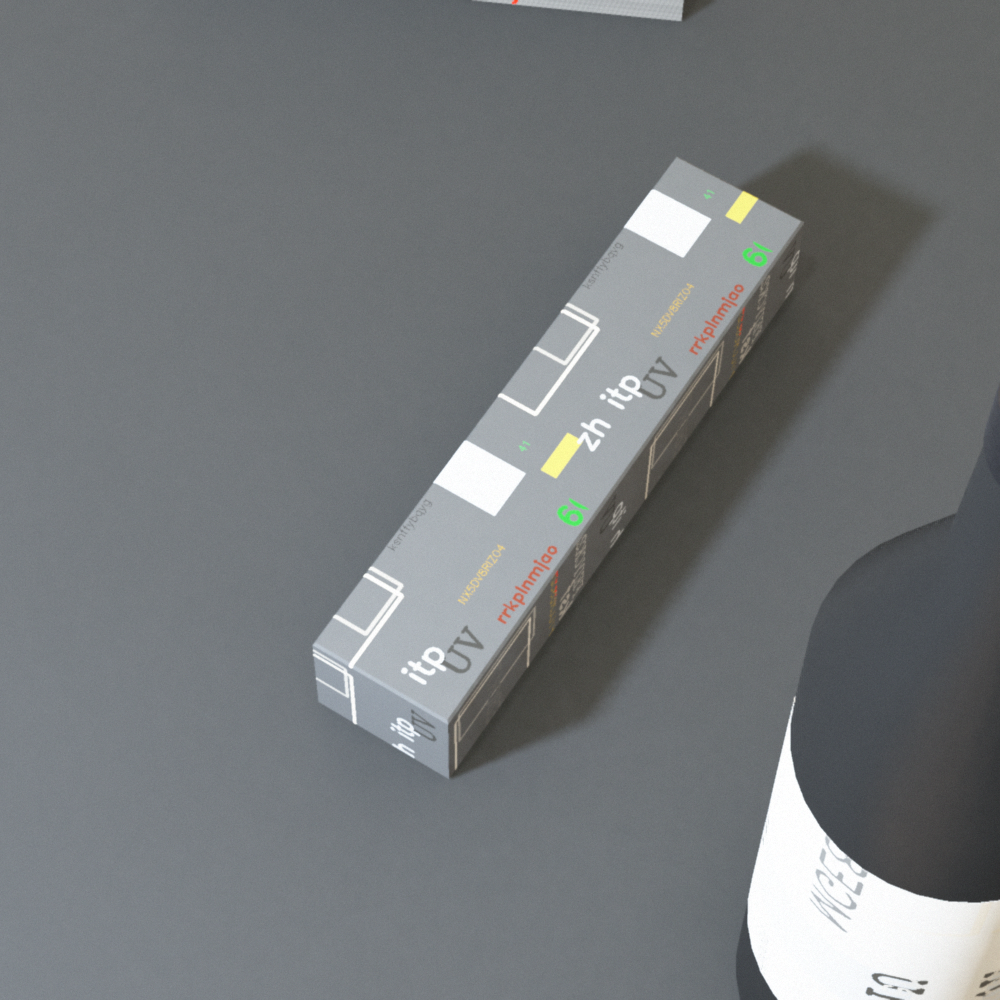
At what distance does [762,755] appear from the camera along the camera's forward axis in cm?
81.5

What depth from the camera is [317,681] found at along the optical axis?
2.652 ft

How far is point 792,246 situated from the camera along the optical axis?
2.822 feet

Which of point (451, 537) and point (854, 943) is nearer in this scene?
point (854, 943)

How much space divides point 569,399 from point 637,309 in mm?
37

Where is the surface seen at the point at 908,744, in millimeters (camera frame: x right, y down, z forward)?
(84, 51, 595)

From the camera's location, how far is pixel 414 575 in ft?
2.620

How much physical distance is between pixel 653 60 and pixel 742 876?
0.283 meters

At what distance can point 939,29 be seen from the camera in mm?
941

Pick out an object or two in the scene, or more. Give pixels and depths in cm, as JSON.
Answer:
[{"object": "box", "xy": [556, 468], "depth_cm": 81.6}]

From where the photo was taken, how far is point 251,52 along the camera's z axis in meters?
0.934

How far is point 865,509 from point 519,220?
14.5cm

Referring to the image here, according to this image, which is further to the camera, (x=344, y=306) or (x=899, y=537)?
(x=344, y=306)

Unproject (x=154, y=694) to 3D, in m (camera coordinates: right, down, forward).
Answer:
(-0.099, 0.056, 0.822)

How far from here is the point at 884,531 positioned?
85.0 cm

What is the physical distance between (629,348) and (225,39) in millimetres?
194

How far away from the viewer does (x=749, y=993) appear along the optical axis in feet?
2.508

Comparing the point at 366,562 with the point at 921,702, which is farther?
the point at 366,562
